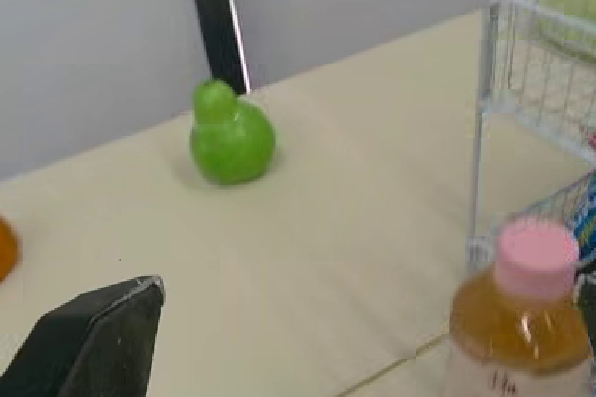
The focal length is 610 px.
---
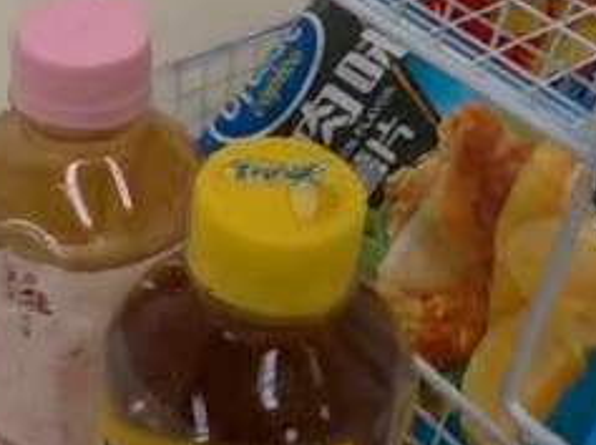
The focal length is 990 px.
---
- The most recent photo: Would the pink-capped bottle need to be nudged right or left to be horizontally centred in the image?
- Right.
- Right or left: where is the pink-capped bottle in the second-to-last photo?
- Right.
